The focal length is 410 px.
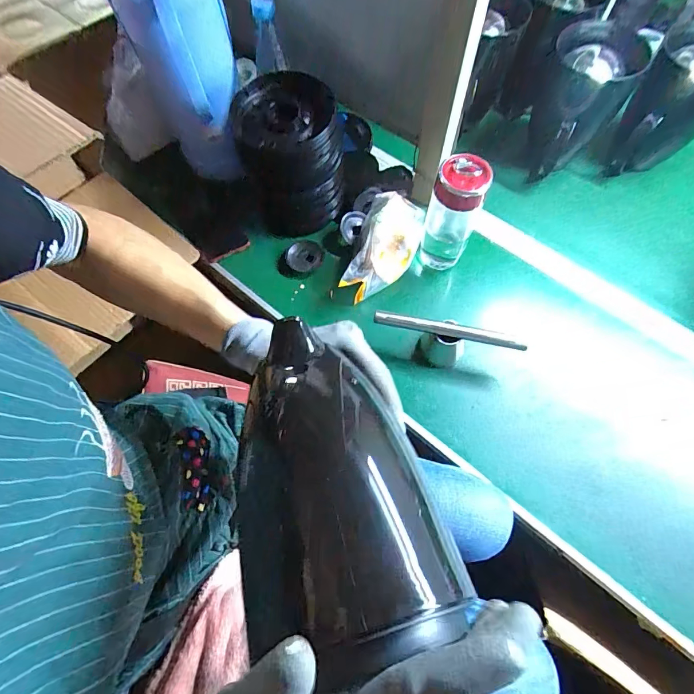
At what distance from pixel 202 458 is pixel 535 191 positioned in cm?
72.1

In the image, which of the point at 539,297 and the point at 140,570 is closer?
the point at 140,570

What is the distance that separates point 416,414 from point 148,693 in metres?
0.397

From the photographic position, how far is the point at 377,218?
0.607 metres

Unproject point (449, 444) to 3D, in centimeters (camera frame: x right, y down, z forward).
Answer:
(13.7, 13.0, 54.1)

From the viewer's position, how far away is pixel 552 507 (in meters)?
0.506

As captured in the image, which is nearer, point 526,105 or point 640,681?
point 640,681

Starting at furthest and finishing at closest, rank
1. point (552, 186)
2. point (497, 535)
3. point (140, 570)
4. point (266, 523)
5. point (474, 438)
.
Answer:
1. point (552, 186)
2. point (474, 438)
3. point (497, 535)
4. point (266, 523)
5. point (140, 570)

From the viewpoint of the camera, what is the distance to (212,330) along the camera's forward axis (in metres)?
0.356

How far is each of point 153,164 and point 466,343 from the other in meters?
0.630

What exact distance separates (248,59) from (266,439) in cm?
75.8

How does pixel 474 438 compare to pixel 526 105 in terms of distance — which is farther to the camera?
pixel 526 105

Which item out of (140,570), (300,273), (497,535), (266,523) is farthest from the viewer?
(300,273)

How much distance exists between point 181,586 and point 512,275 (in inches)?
23.56

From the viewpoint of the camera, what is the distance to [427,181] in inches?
26.41

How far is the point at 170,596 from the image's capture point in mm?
370

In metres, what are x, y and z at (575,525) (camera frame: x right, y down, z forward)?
(0.279, 0.218, 0.496)

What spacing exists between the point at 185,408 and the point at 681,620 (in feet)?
2.004

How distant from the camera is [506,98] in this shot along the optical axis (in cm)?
79.3

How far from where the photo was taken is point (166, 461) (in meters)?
0.402

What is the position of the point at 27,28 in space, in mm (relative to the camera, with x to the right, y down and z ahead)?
(-445, -443, 564)

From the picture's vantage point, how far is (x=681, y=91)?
63.4cm

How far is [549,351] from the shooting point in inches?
23.43
